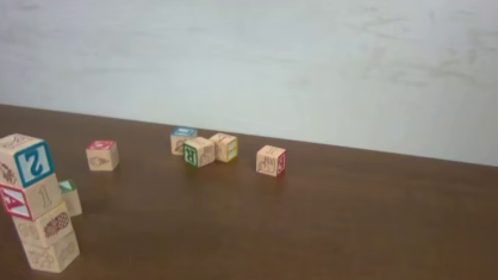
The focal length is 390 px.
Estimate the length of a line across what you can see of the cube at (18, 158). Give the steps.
Real size ≈ 4.4 cm
Edge pixels: (10, 134), (29, 186)
Size in pixels = sqrt((29 - 10)^2 + (186 - 134)^2) = 55 px
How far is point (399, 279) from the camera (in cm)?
36.4
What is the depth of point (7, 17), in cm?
63.2
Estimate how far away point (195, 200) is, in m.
0.46
